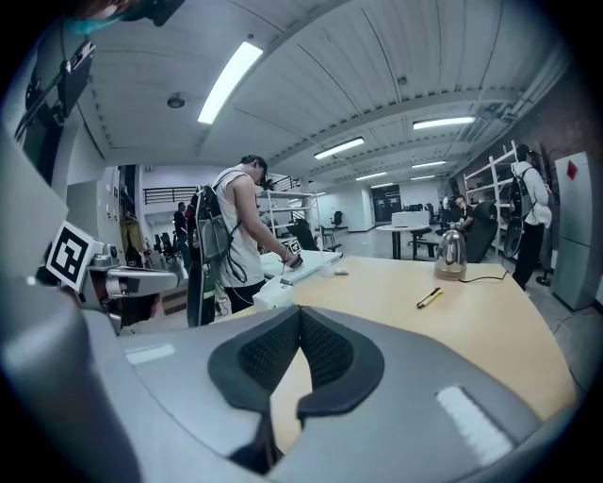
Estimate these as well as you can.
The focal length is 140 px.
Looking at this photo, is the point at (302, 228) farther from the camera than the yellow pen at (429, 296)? yes
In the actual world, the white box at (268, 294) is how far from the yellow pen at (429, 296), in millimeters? I get 581 mm.
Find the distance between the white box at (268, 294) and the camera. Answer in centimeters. I'd estimate 47.9 cm.
